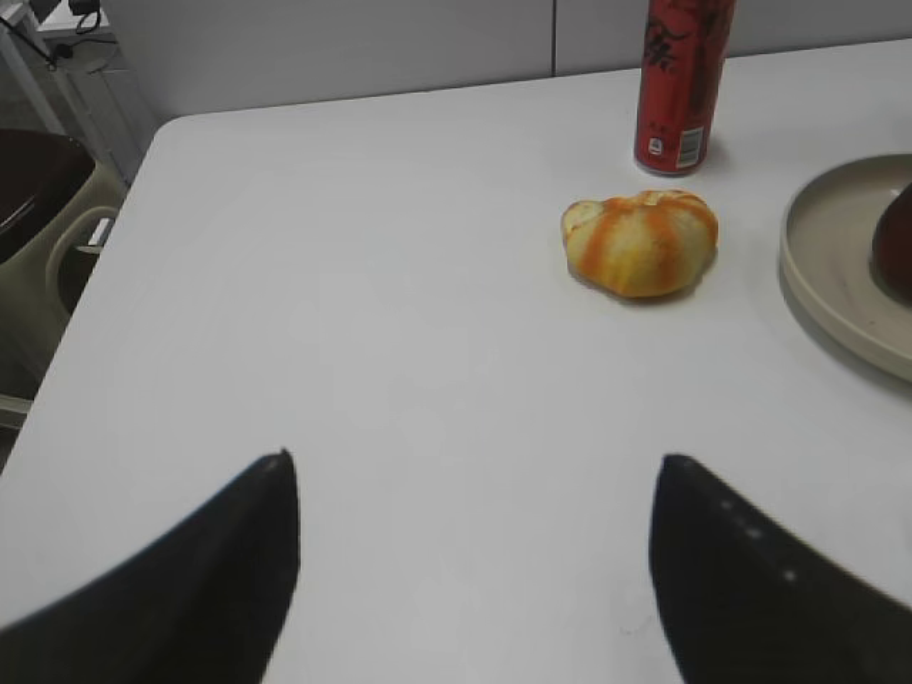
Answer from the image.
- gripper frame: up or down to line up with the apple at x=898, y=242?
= down
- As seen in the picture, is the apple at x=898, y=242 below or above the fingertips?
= above
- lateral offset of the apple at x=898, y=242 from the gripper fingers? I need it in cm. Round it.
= right 25
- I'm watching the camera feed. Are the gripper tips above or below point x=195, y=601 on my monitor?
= above
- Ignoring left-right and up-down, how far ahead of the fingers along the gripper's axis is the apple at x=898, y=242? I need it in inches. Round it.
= 12
